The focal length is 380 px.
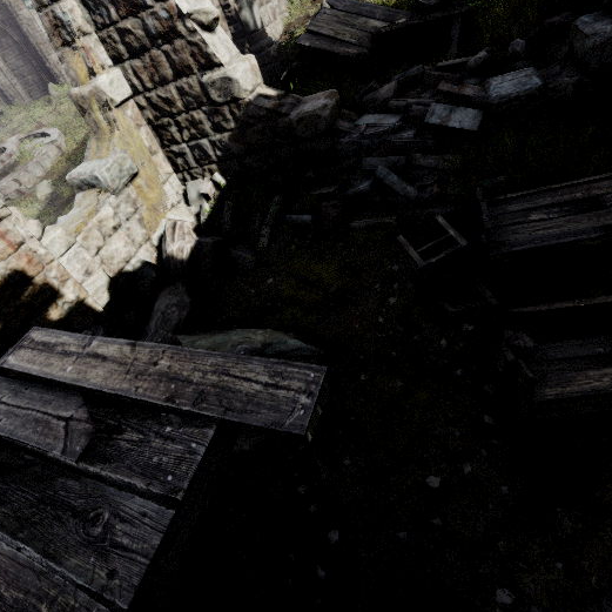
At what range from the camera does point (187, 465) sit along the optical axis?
170 centimetres

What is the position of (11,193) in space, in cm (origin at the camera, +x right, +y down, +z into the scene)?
(-1066, -405, 1289)

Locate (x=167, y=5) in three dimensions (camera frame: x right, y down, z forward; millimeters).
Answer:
(-1989, -4269, 5237)

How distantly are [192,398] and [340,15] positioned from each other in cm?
1006

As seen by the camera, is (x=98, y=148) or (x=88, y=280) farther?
(x=98, y=148)

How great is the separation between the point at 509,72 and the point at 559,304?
4196 mm

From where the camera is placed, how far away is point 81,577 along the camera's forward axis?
1477mm

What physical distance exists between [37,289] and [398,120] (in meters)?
5.58

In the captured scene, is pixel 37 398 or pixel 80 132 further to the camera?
pixel 80 132

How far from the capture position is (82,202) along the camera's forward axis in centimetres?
581

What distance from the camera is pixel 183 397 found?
1966 millimetres

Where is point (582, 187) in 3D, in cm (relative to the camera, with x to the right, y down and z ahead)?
(300, -130, 433)

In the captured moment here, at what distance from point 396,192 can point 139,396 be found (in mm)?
4620

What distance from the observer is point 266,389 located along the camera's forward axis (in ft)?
6.14

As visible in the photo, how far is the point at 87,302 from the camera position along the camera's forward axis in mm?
4979

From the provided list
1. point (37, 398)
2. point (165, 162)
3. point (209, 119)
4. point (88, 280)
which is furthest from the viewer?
point (165, 162)

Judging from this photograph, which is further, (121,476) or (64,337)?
(64,337)

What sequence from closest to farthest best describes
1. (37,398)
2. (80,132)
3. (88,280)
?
(37,398) < (88,280) < (80,132)

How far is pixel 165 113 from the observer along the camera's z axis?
6.40m

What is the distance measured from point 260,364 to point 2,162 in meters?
17.1

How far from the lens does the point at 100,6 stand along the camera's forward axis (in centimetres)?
539

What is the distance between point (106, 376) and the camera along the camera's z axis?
7.30ft

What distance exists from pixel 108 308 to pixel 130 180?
219cm
